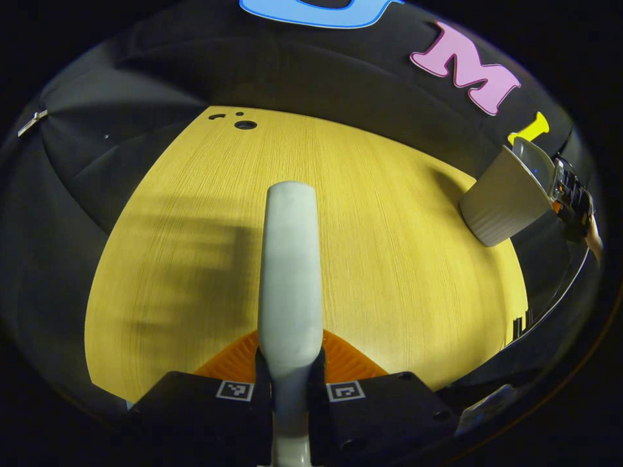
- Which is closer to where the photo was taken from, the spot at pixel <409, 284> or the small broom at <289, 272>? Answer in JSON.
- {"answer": "small broom at <289, 272>"}
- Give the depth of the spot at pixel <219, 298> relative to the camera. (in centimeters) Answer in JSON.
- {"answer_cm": 19.5}
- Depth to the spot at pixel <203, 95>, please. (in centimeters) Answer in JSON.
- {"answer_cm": 37.3}
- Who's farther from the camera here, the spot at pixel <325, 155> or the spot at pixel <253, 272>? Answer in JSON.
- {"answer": "spot at pixel <325, 155>"}
